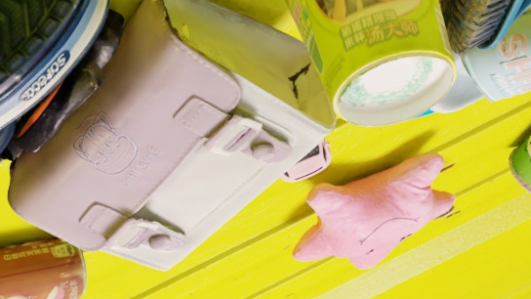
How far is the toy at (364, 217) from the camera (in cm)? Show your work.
Endpoints: (296, 244), (455, 198)
Physical size ≈ 18.0 cm
Apparent size = √((455 - 296)² + (244 - 198)²) = 166 px
Focal length ≈ 900 px
Distance = focal length · physical size / apparent size = 900 · 18.0 / 166 = 97.6 cm
